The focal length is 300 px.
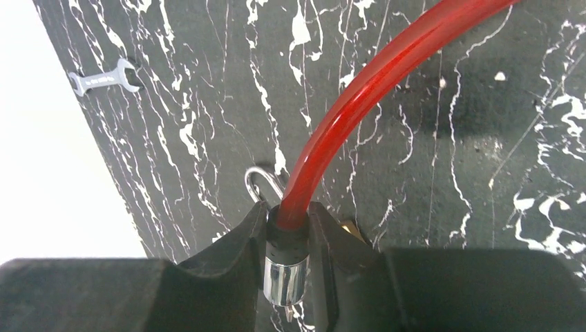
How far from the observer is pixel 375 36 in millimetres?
177

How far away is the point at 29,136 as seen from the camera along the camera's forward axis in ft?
1.527

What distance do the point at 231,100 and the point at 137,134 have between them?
197 millimetres

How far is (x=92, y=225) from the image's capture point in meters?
0.557

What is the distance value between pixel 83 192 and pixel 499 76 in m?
0.626

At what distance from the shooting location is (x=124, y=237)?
0.598 m

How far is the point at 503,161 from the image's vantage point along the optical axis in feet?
0.545

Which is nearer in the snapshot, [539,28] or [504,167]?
[539,28]

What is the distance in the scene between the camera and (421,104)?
178mm

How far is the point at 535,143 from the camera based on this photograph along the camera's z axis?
154mm

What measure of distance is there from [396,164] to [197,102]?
0.654ft

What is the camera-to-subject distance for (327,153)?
4.48 inches

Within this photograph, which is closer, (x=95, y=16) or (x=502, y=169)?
(x=502, y=169)

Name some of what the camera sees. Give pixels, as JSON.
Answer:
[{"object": "red cable", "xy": [359, 97]}]

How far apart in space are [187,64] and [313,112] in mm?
139

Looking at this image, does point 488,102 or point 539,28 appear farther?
point 488,102

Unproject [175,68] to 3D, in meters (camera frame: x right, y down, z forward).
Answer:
(-0.115, -0.099, 0.292)

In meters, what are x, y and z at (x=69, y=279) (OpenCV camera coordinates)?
(-0.025, 0.012, 0.032)
